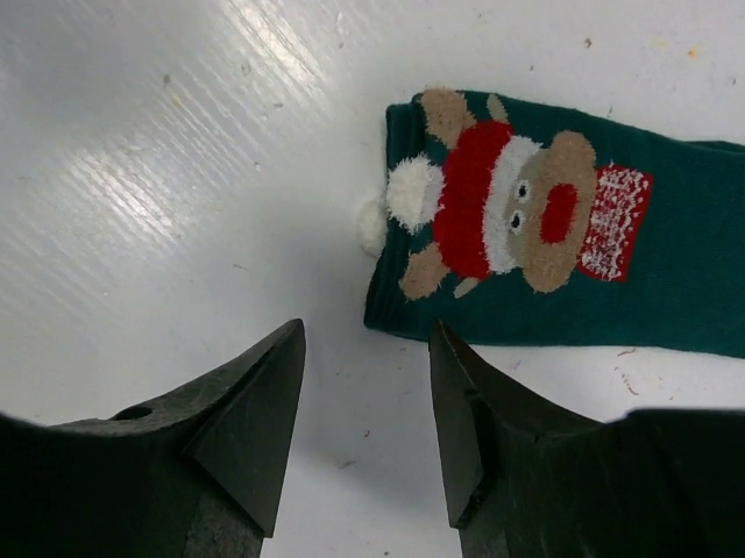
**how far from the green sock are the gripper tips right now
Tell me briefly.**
It's 7.5 cm.

